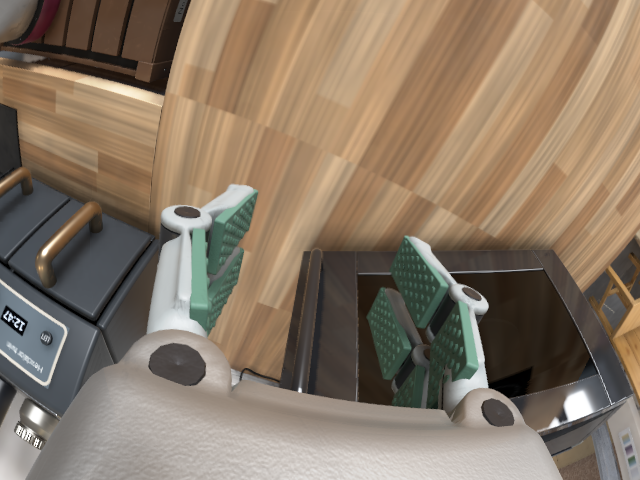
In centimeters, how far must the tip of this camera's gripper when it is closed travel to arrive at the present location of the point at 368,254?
27.9

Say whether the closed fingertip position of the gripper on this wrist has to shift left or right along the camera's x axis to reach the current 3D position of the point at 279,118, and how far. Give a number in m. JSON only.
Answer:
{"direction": "left", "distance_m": 0.045}

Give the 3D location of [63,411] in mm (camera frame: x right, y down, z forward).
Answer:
(-298, 199, 203)

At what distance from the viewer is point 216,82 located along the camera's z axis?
289 millimetres

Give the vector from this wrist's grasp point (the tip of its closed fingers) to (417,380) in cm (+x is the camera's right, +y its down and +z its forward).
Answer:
(3.5, 3.4, -3.9)

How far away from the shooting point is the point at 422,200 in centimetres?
36.4

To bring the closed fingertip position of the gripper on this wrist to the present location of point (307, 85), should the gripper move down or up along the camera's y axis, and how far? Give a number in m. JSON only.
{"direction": "up", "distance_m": 0.184}

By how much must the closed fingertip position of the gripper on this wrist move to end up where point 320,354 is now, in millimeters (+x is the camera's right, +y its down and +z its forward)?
(2, 100, 151)

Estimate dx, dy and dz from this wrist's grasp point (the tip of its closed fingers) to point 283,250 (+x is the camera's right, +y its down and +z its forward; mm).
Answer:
(-53, 1, 305)

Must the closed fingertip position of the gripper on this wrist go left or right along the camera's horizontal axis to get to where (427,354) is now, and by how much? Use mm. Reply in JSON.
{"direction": "right", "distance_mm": 43}

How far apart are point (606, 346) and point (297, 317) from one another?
0.397 m

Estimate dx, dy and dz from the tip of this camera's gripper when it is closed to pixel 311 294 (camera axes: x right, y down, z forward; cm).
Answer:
(-0.8, 4.0, 16.6)

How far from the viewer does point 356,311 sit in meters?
0.321

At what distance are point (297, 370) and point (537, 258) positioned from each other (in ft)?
1.267

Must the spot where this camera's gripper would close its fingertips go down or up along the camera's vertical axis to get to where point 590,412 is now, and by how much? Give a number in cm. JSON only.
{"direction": "down", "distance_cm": 16.2}

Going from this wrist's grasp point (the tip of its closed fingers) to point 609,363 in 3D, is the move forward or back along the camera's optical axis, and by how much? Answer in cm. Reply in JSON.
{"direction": "forward", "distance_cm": 7.4}

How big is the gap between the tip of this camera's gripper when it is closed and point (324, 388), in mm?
172

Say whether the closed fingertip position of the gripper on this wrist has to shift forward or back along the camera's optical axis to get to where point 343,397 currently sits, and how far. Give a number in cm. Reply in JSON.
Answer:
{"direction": "forward", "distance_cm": 11.1}

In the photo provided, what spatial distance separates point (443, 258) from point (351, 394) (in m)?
0.231

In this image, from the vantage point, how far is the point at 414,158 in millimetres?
331
